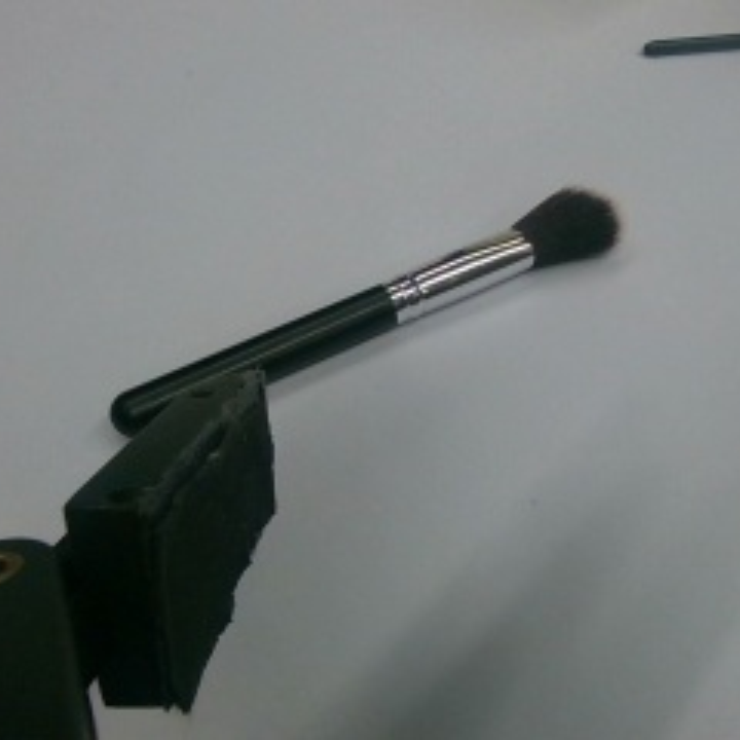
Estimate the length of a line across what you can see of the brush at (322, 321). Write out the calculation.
Actual size: about 15.1 cm
Endpoints: (112, 403), (612, 209)
Size in pixels = sqrt((612 - 112)^2 + (403 - 209)^2) = 536 px
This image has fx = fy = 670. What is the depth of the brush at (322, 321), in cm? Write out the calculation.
Distance from the camera = focal length * actual size / size in pixels = 670 * 15.1 / 536 = 18.9 cm
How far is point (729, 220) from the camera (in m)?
0.23
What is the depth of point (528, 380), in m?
0.18
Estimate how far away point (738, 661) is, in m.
0.14
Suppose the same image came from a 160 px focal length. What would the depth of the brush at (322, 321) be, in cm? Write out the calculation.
Distance from the camera = focal length * actual size / size in pixels = 160 * 15.1 / 536 = 4.5 cm
